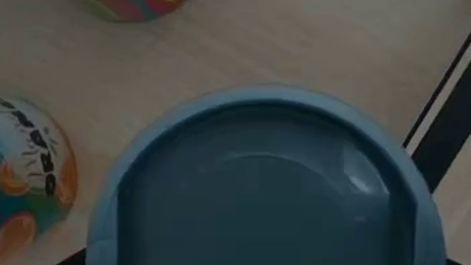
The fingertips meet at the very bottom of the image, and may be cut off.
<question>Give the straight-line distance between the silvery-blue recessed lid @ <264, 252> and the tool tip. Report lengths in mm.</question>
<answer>About 26 millimeters from the silvery-blue recessed lid @ <264, 252>.</answer>
